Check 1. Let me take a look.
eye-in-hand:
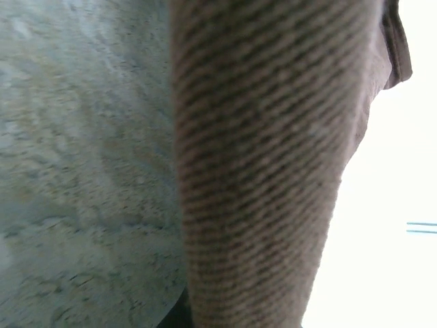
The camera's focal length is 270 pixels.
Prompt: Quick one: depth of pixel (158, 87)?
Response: ~8.8 cm.

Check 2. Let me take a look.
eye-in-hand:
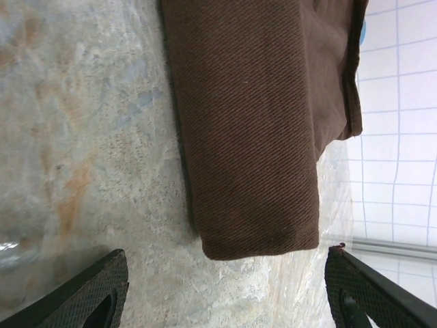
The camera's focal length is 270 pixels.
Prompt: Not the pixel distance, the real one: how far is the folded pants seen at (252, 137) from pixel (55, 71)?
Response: ~7.6 cm.

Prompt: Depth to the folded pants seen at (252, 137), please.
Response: ~11.8 cm.

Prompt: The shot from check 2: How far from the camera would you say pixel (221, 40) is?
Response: ~11.1 cm.

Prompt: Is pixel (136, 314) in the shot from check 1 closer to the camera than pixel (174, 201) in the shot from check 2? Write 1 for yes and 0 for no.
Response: 1

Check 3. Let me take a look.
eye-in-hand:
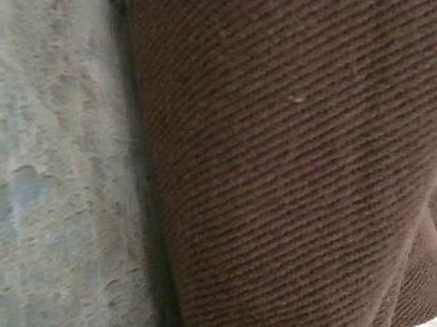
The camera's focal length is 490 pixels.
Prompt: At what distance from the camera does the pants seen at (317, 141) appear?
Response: ~7.0 cm.

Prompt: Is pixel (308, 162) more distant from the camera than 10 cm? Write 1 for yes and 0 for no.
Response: 0

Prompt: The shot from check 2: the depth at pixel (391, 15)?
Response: ~49.7 cm.

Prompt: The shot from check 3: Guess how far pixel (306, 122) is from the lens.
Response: ~6.9 cm.

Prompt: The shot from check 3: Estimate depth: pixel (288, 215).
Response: ~7.1 cm.

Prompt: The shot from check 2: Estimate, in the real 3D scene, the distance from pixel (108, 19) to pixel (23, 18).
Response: ~2.9 cm.

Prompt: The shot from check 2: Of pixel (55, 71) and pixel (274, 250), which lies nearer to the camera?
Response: Pixel (55, 71).

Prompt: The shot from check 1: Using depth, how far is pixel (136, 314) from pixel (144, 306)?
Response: ~0.3 cm.

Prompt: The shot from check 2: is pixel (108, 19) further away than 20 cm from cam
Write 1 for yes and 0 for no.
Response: 0

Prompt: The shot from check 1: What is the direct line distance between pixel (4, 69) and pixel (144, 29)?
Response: ~4.2 cm.

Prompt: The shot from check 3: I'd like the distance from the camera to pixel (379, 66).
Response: ~6.9 cm.

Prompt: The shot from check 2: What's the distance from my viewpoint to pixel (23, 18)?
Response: ~7.3 cm.

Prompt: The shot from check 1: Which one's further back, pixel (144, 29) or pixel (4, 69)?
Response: Pixel (144, 29).

